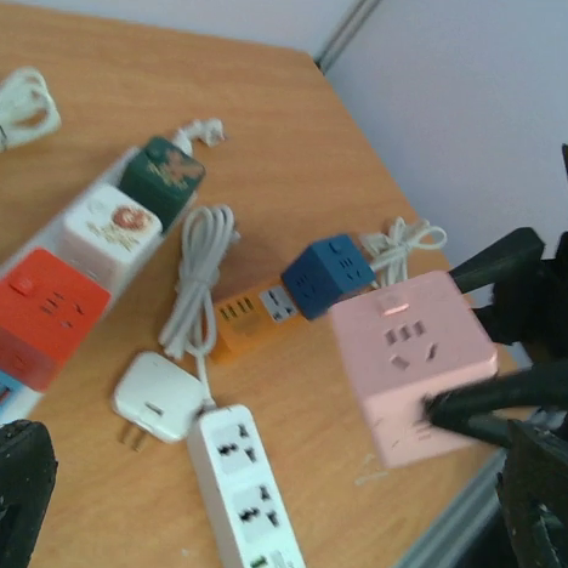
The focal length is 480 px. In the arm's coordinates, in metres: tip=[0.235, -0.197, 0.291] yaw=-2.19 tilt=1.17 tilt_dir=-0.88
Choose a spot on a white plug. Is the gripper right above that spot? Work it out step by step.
White plug: at (159, 399)
Going straight down, the gripper lands at: (27, 567)
Error right in the picture ≈ 0.059 m
Error up in the picture ≈ 0.117 m
Picture right, in the arm's axes = (cos(yaw), sin(yaw)) = (cos(-2.19), sin(-2.19)) = (-0.580, -0.814)
Picture up, in the arm's axes = (-sin(yaw), cos(yaw)) = (0.814, -0.580)
Move = error right × picture right + error up × picture up = 0.059 × (-0.580, -0.814) + 0.117 × (0.814, -0.580) = (0.061, -0.116) m
Goal = tip + move = (0.235, -0.197) + (0.061, -0.116) = (0.296, -0.313) m
Distance to move = √(0.061² + (-0.116)²) = 0.131 m
Lined up (within 0.02 m)? 0.131 ≥ 0.02, so no
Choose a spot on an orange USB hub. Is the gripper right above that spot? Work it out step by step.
Orange USB hub: at (244, 318)
Going straight down, the gripper lands at: (27, 567)
Error right in the picture ≈ 0.121 m
Error up in the picture ≈ 0.204 m
Picture right, in the arm's axes = (cos(yaw), sin(yaw)) = (cos(-2.19), sin(-2.19)) = (-0.580, -0.814)
Picture up, in the arm's axes = (-sin(yaw), cos(yaw)) = (0.814, -0.580)
Move = error right × picture right + error up × picture up = 0.121 × (-0.580, -0.814) + 0.204 × (0.814, -0.580) = (0.096, -0.217) m
Goal = tip + move = (0.235, -0.197) + (0.096, -0.217) = (0.331, -0.414) m
Distance to move = √(0.096² + (-0.217)²) = 0.237 m
Lined up (within 0.02 m)? 0.237 ≥ 0.02, so no
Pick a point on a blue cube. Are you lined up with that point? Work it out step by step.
Blue cube: at (328, 274)
Going straight down, the gripper lands at: (27, 567)
Error right in the picture ≈ 0.176 m
Error up in the picture ≈ 0.241 m
Picture right, in the arm's axes = (cos(yaw), sin(yaw)) = (cos(-2.19), sin(-2.19)) = (-0.580, -0.814)
Picture up, in the arm's axes = (-sin(yaw), cos(yaw)) = (0.814, -0.580)
Move = error right × picture right + error up × picture up = 0.176 × (-0.580, -0.814) + 0.241 × (0.814, -0.580) = (0.094, -0.283) m
Goal = tip + move = (0.235, -0.197) + (0.094, -0.283) = (0.329, -0.480) m
Distance to move = √(0.094² + (-0.283)²) = 0.298 m
Lined up (within 0.02 m)? 0.298 ≥ 0.02, so no
